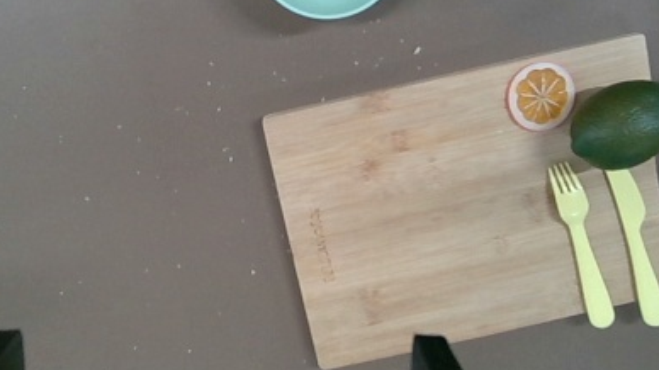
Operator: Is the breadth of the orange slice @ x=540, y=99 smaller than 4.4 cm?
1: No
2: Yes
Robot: 1
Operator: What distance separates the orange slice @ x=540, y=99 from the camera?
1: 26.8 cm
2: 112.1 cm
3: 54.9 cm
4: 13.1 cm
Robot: 3
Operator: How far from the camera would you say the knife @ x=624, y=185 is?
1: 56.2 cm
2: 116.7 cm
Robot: 1
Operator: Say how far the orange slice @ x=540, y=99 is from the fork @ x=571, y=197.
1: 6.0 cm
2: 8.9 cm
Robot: 2
